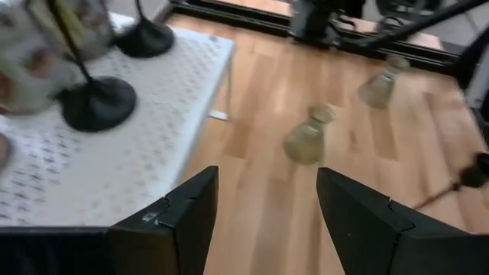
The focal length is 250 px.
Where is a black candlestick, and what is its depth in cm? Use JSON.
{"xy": [147, 41], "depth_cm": 28.9}
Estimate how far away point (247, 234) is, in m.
0.340
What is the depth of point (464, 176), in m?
0.266
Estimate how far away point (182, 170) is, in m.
0.219
